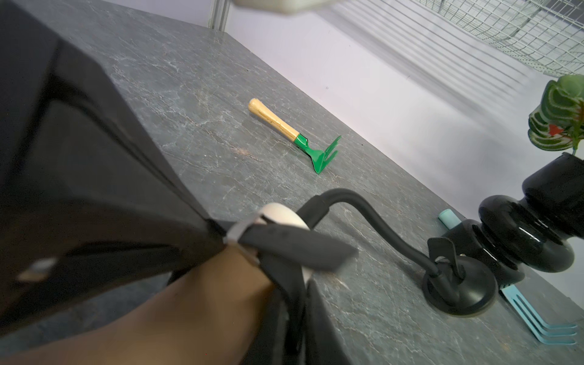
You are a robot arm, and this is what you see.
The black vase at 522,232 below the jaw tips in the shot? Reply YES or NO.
NO
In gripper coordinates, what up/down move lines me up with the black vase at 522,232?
85 mm down
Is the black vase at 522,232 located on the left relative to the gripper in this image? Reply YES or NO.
NO
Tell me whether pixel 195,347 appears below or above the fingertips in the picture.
Below
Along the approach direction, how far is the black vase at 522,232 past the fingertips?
Around 141 mm
